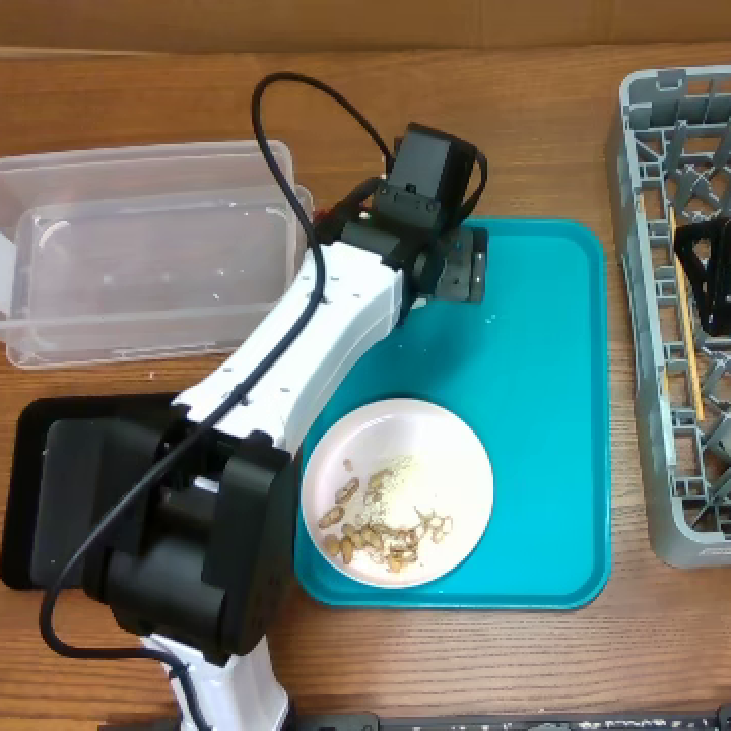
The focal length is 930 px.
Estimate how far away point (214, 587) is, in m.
0.476
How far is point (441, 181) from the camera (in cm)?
68.1
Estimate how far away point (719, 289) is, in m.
0.494
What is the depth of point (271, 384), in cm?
50.2
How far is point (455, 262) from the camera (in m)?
0.802
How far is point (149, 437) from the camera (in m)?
0.461
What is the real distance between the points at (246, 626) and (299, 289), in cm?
20.1
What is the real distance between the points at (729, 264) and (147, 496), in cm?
32.2
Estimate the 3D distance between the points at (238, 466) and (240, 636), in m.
0.094
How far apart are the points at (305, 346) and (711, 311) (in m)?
0.228
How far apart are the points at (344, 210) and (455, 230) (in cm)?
18.2
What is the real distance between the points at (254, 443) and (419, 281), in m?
0.203
